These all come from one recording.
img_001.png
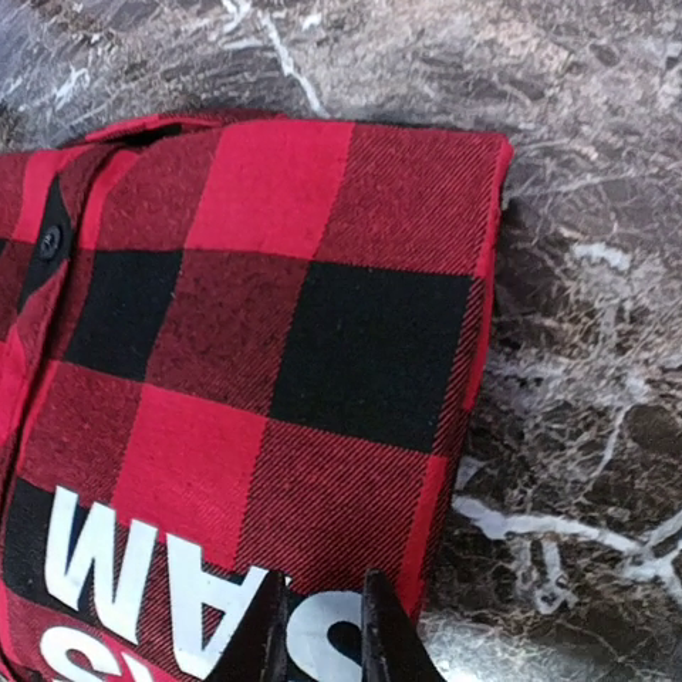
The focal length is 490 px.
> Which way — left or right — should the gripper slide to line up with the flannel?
left
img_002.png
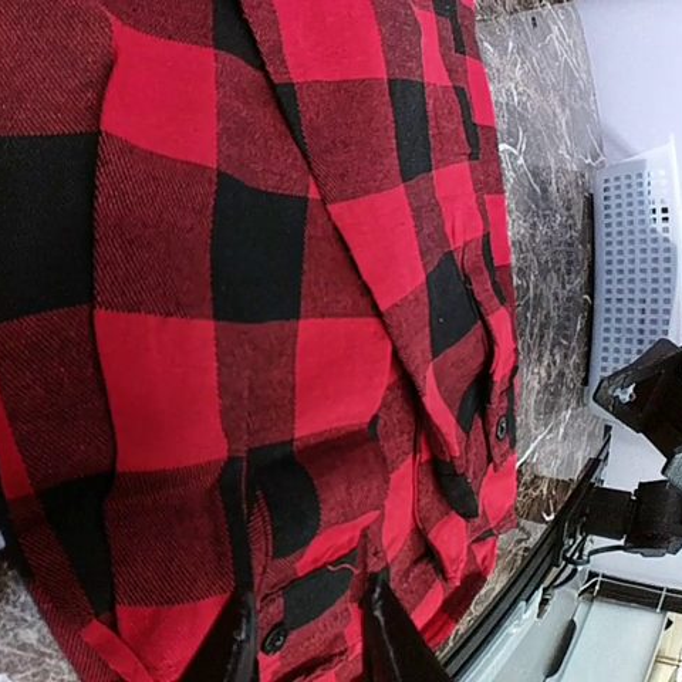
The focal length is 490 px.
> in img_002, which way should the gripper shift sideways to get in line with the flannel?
left
